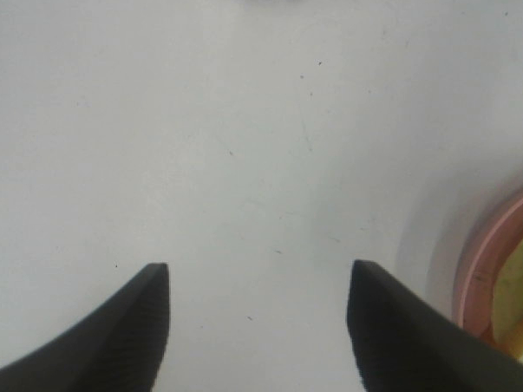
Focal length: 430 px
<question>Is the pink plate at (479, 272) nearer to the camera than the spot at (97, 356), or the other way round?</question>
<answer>spot at (97, 356)</answer>
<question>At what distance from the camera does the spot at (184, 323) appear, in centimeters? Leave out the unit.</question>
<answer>33.3</answer>
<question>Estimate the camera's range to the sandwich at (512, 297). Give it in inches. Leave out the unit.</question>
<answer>11.9</answer>
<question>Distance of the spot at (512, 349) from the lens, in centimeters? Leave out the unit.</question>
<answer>28.7</answer>
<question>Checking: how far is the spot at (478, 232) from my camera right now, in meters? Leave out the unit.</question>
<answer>0.327</answer>
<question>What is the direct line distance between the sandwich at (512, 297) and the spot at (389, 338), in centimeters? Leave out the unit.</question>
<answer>25.5</answer>
